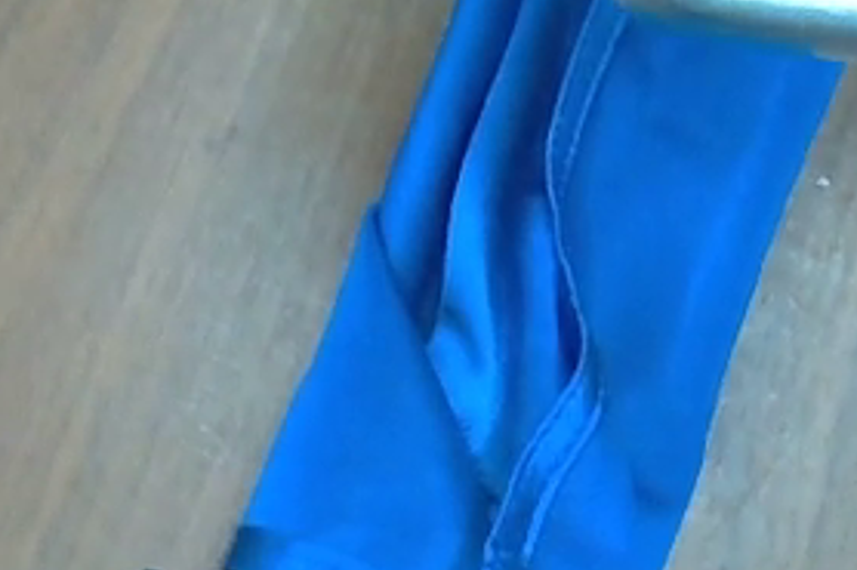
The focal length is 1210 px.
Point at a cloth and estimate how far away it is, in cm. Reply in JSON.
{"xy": [485, 460], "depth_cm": 22.6}
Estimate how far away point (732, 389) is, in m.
0.26
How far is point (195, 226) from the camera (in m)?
0.26
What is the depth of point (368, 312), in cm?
23.5
